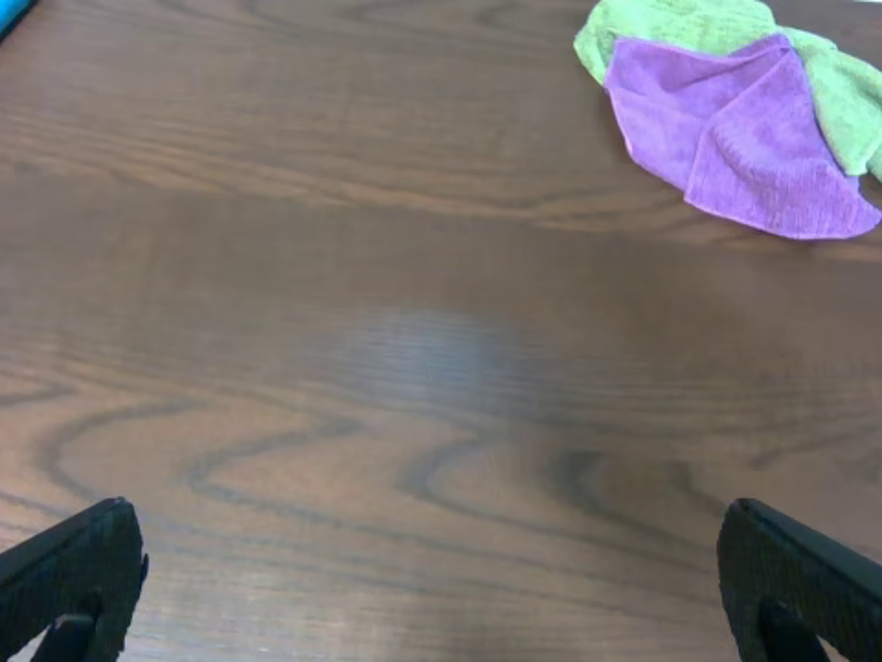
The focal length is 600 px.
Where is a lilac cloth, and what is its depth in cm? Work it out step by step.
Position in the image: (713, 113)
Edges: (663, 177), (811, 99)
Span in pixels = √((811 - 663)² + (177 - 99)²) = 167 px
Actual span ≈ 13.0 cm
Distance = focal length · actual span / span in pixels = 600 · 13.0 / 167 = 46.7 cm
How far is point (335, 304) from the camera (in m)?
0.436
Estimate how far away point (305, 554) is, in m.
0.354
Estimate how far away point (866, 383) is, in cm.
41.9
